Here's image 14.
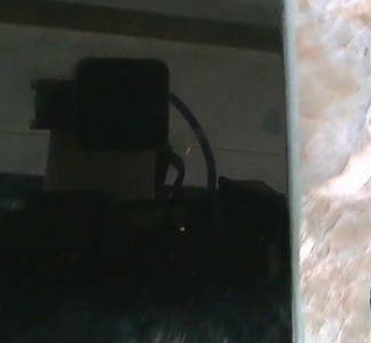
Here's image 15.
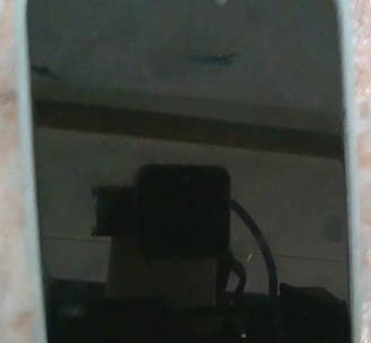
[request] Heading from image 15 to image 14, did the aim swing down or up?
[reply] down
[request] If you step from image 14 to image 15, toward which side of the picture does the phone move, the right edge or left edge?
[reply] right edge
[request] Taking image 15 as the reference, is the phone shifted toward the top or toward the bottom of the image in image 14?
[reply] toward the top
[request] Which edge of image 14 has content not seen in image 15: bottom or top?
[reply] bottom
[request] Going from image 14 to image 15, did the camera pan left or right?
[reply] left
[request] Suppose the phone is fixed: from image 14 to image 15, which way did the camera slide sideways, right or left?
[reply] left
